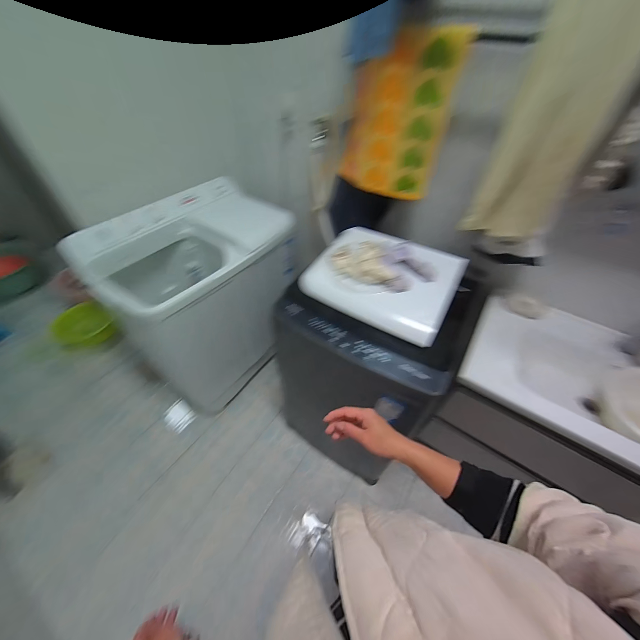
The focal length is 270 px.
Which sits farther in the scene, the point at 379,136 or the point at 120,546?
the point at 120,546

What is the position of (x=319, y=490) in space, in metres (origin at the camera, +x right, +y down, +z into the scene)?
(-0.004, 0.770, 1.214)

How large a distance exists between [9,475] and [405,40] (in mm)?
2070

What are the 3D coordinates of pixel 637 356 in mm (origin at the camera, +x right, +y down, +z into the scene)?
(944, 110, 800)

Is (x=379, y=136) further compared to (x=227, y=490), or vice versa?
(x=227, y=490)

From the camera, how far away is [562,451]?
0.718 metres

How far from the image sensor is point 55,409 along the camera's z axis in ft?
4.650

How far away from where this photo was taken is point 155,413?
1.384 metres

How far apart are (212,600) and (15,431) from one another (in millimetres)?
1195

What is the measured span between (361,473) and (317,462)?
0.211 metres

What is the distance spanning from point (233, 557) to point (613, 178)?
2.175 metres

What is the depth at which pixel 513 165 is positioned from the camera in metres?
0.610

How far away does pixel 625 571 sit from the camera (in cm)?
18.1

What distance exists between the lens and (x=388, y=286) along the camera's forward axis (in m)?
0.747

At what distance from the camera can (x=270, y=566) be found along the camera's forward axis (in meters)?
1.050

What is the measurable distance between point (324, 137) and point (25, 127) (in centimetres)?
87.8

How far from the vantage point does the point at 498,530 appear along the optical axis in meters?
0.357

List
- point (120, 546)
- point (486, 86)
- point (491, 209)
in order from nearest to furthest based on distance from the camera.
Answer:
1. point (486, 86)
2. point (491, 209)
3. point (120, 546)

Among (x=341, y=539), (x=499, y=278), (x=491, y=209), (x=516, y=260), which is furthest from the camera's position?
(x=499, y=278)

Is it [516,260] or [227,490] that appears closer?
[516,260]

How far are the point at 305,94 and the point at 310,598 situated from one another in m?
1.412

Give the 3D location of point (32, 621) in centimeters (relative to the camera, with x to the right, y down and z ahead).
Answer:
(-91.5, 95.7, 85.5)

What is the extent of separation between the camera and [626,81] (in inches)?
18.22
